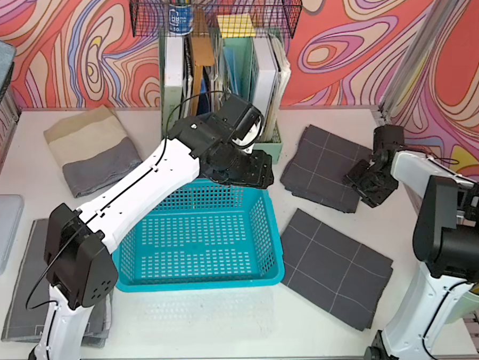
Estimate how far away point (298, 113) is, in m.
1.24
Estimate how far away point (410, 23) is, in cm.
105.3
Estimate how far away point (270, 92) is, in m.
1.00
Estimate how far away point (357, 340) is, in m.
0.81
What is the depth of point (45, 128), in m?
1.17
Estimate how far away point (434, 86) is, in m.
1.04
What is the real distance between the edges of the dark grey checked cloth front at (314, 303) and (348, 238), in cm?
18.2
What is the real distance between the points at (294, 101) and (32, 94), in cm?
83.0
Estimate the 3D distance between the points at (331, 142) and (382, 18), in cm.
35.5
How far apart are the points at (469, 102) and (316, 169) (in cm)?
37.9
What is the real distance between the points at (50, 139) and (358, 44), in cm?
92.2
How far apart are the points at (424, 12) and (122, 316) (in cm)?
106.3
